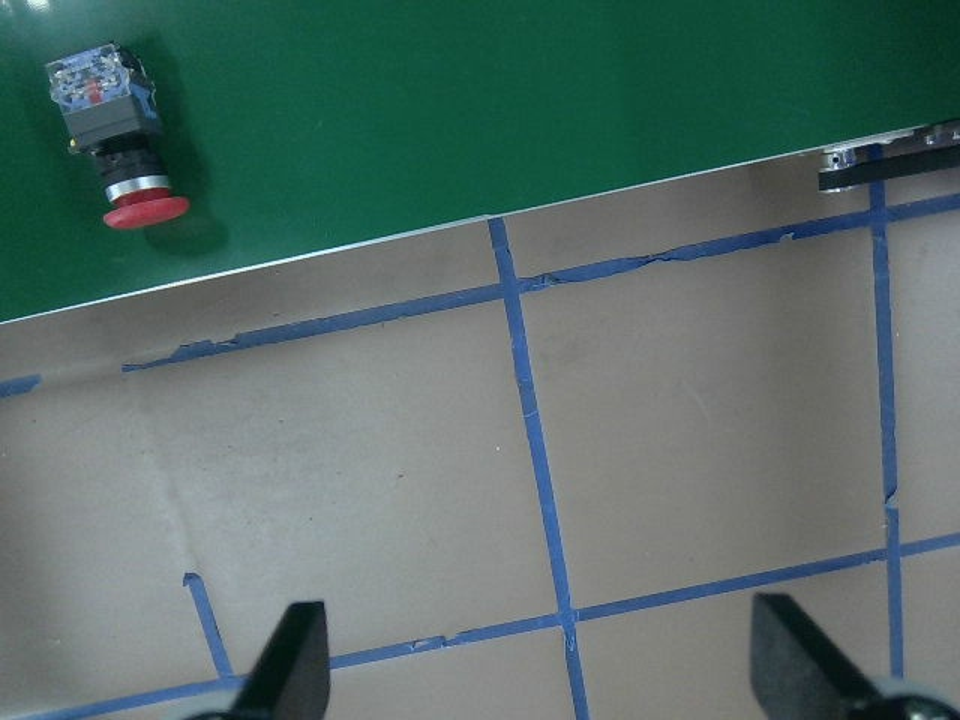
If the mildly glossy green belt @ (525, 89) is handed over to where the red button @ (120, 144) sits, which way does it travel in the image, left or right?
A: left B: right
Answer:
A
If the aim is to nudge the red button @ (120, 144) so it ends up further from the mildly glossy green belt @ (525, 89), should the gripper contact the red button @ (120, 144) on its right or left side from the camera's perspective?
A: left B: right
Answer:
B
